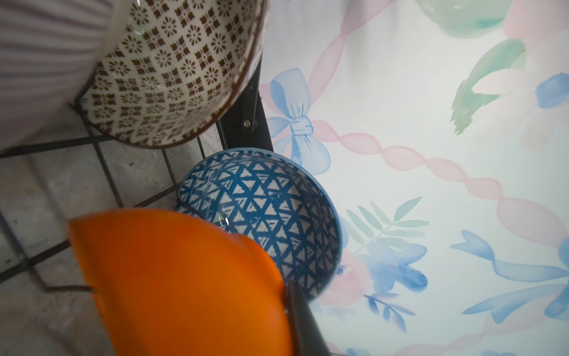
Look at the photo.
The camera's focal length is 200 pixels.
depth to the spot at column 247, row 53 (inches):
2.6
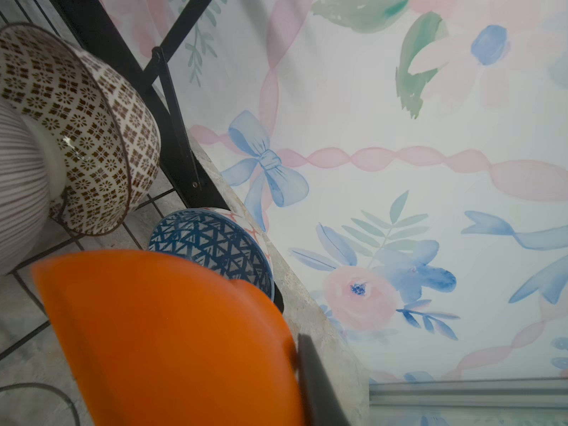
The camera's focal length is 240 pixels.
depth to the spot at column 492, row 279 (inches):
13.4
